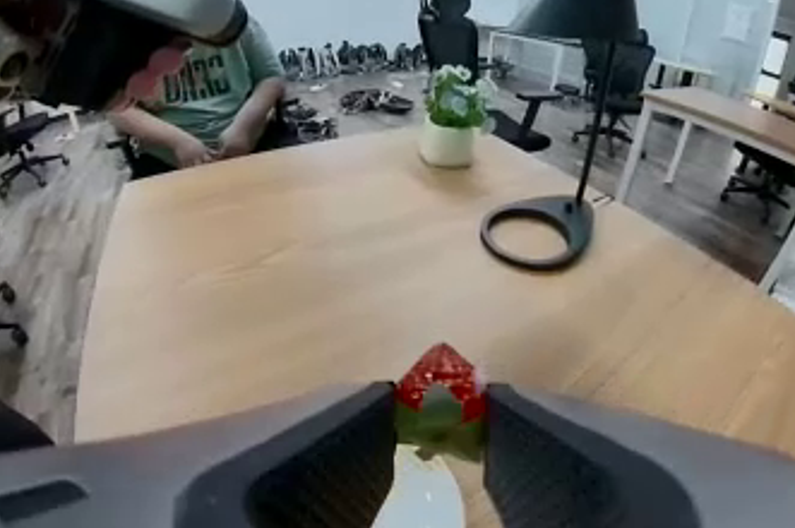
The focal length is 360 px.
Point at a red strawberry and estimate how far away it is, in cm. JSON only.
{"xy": [438, 373], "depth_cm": 9.8}
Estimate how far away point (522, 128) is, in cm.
162.7
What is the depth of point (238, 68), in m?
1.08
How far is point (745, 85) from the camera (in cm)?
365.2
